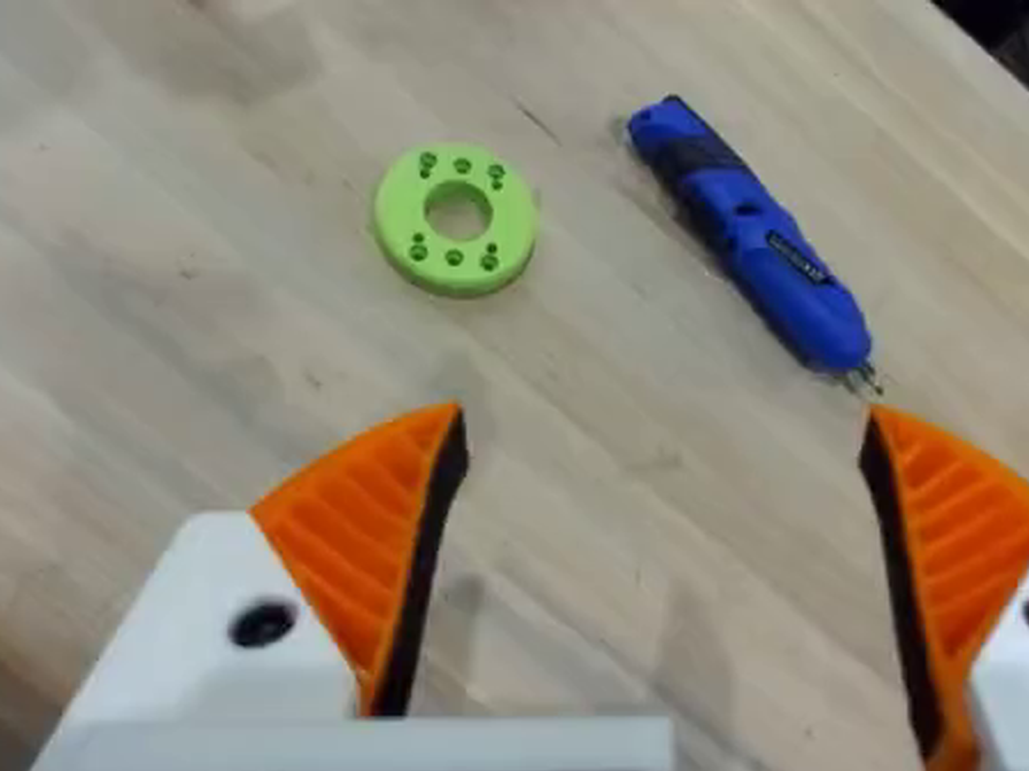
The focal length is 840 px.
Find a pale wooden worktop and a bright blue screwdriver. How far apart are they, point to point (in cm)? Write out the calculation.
Pale wooden worktop: at (127, 253), depth ≈ 43.7 cm
Bright blue screwdriver: at (752, 235), depth ≈ 49.7 cm
Gap across the image ≈ 33.4 cm
Depth gap = 49.7 − 43.7 = 6.0 cm
Total distance = √(gap across the image² + depth gap²) = √(33.4² + 6.0²) = 33.9 cm
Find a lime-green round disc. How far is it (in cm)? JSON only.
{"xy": [455, 223], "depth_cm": 48.6}
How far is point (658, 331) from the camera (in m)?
0.51
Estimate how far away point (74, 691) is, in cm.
38.2
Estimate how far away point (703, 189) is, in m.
0.50
